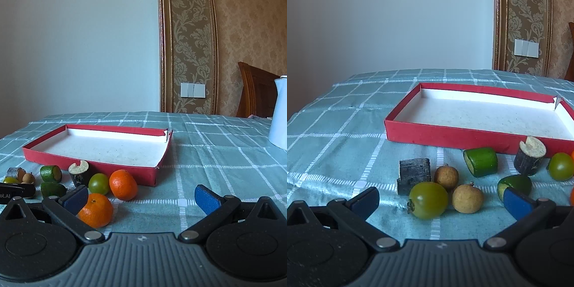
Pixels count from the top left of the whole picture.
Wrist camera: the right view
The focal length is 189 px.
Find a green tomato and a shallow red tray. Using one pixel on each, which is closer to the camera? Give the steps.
Green tomato: pixel (428, 200), depth ≈ 14.9 cm
Shallow red tray: pixel (488, 139), depth ≈ 23.0 cm
Compare the depths: 14.9 < 23.0
Answer: green tomato
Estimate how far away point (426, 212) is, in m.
0.149
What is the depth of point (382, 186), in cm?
19.8
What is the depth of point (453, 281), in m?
0.042
